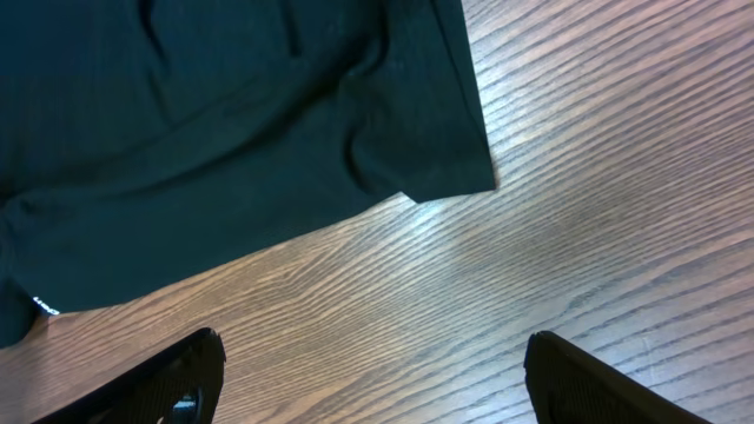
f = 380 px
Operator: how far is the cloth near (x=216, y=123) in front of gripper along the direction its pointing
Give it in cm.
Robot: Around 21.6 centimetres to go.
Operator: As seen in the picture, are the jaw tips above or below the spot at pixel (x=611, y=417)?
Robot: The jaw tips appear above the spot at pixel (x=611, y=417) in the picture.
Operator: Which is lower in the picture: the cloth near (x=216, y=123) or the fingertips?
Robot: The fingertips are lower in the picture.
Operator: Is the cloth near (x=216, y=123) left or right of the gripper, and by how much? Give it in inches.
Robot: 4.7 inches to the left, more or less.
